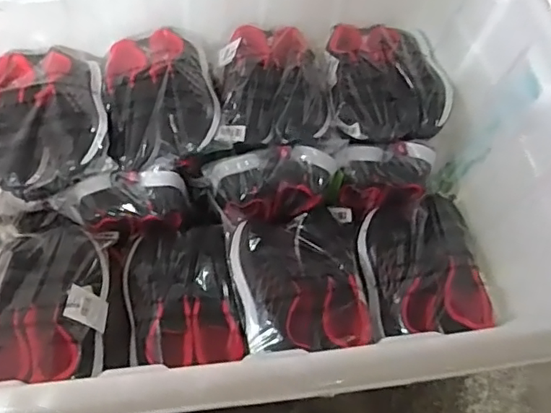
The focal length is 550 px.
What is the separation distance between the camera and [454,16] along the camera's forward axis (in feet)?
3.141

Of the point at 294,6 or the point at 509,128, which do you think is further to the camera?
the point at 294,6

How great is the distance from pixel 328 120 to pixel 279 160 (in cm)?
12.7

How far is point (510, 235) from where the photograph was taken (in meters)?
0.876

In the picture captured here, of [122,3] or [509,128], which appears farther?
[122,3]

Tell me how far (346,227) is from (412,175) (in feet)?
0.497

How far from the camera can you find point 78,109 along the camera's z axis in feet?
2.939

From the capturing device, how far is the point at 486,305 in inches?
35.47

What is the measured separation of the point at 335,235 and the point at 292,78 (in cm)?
28.8

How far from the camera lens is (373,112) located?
0.979 meters

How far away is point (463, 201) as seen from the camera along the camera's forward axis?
1004 mm

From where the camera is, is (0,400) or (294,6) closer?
(0,400)

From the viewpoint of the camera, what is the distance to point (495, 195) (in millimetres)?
906

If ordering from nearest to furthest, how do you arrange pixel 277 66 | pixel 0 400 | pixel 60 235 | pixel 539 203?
pixel 0 400, pixel 539 203, pixel 60 235, pixel 277 66

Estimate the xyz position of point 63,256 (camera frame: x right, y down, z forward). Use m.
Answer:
(-0.339, 0.080, 0.860)

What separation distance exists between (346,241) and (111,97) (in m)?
0.488

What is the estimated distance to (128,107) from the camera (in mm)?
931

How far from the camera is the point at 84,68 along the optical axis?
0.952m

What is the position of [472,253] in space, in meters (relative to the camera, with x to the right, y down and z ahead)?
(0.328, 0.076, 0.960)

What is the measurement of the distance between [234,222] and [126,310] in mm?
229

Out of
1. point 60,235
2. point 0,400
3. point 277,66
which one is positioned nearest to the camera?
point 0,400

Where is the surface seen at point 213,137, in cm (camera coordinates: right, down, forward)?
(-10.7, -11.8, 92.6)

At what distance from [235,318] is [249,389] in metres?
0.340
